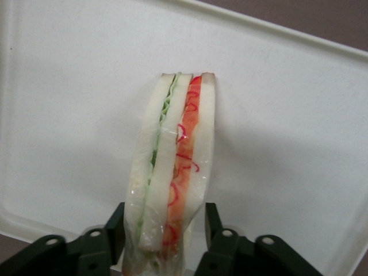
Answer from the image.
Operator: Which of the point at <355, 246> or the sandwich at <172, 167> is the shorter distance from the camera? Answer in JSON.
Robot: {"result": "sandwich at <172, 167>"}
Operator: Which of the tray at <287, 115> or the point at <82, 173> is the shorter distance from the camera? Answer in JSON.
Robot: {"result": "tray at <287, 115>"}
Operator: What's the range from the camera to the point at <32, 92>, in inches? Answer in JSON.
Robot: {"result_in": 8.2}
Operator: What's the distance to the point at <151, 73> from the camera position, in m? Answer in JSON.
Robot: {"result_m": 0.196}
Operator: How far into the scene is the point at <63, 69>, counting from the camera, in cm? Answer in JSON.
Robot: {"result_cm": 20.1}
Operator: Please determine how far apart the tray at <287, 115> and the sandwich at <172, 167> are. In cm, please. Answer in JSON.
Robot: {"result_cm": 12.1}
